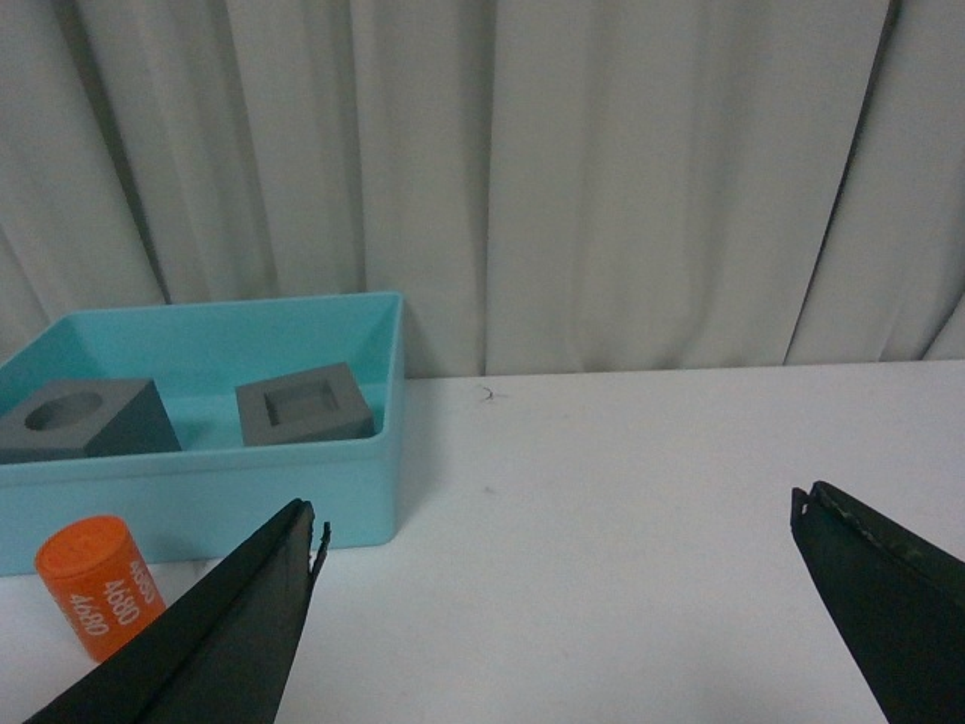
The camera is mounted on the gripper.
> Placing cropped thumbnails of the orange cylinder at column 92, row 569 and the square-recess cube at column 312, row 406 side by side in their original left-to-right order, which would be at the right end, the orange cylinder at column 92, row 569 or the square-recess cube at column 312, row 406?
the square-recess cube
> In the camera image, is it false that the orange cylinder at column 92, row 569 isn't on the square-recess cube at column 312, row 406's left?
yes
